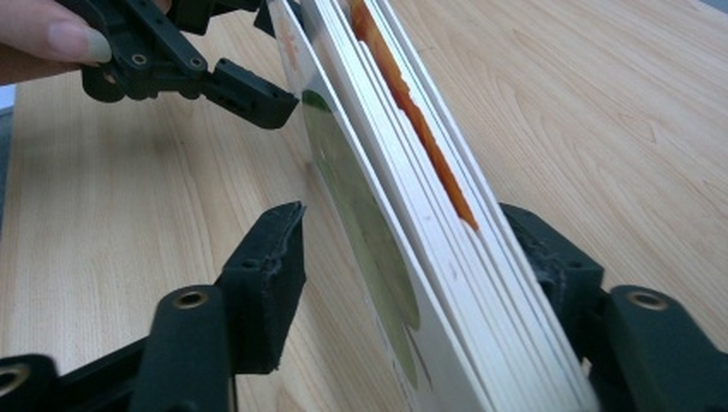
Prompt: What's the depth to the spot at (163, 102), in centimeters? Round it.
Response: approx. 30cm

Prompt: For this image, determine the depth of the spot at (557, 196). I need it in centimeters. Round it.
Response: approx. 23cm

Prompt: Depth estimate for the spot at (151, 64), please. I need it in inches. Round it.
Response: approx. 6in

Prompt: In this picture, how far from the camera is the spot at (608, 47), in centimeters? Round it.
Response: approx. 32cm

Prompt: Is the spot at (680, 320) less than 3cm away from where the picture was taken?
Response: nope

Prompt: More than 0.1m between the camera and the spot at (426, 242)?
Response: nope

